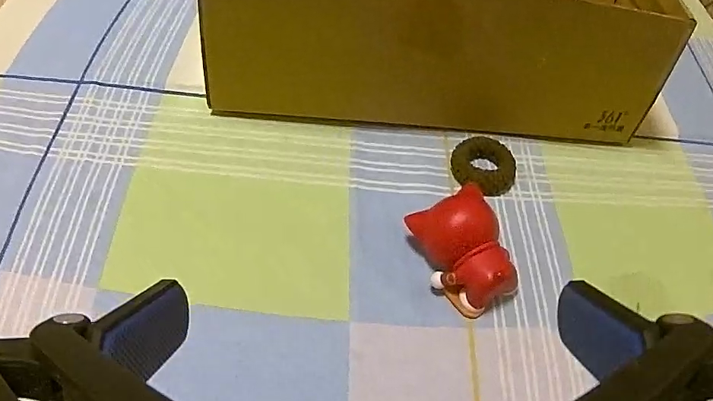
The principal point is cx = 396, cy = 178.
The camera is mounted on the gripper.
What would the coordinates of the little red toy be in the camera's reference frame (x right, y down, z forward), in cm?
(4.9, 4.6, 31.7)
